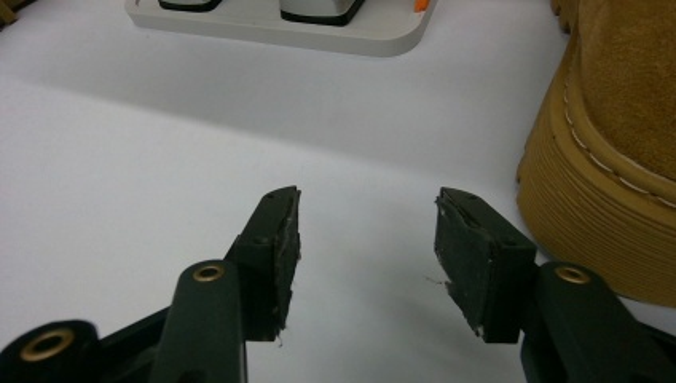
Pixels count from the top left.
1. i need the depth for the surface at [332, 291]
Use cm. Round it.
It's 14 centimetres away.
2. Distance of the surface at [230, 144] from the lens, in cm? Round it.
19 centimetres or so.
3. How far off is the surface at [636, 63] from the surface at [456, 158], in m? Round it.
approx 0.08 metres
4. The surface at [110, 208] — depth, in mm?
Somewhere near 182 millimetres.
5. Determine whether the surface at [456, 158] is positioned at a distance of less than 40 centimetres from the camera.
Yes
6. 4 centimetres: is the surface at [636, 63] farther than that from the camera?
Yes
